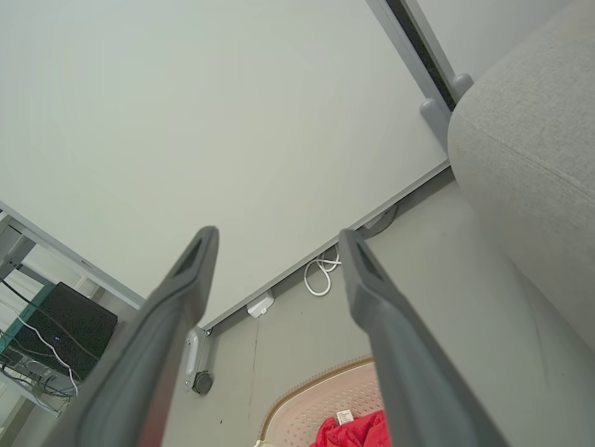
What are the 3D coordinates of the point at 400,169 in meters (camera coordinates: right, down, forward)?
(0.259, -0.135, 0.775)

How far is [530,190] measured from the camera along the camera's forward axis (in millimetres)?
279

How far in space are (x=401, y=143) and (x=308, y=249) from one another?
0.377 metres

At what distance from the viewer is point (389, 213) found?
88.8 cm

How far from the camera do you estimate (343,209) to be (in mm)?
823

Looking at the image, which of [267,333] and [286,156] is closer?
[286,156]

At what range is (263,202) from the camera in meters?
0.795

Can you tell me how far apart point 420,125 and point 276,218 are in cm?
42.2

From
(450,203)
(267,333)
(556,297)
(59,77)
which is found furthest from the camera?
(267,333)

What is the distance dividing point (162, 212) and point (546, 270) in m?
0.783

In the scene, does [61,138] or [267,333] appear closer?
[61,138]

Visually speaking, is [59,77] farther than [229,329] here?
No

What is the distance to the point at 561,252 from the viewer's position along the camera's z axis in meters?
0.260

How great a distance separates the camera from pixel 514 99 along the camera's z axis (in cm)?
32.4

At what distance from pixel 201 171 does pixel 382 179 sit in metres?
0.456

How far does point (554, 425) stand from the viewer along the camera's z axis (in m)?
0.398

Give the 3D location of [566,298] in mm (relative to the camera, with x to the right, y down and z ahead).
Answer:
(261, 73, 297)

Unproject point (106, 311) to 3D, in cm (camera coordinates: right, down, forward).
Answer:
(-137.3, 63.7, 208.8)

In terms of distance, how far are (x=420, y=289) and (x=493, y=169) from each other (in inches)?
15.93

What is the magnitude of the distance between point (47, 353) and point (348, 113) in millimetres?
1868

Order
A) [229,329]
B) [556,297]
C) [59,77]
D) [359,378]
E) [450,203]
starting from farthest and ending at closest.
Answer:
[229,329], [450,203], [59,77], [359,378], [556,297]

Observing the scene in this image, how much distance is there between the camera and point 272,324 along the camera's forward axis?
92.5cm

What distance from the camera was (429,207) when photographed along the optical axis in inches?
32.08
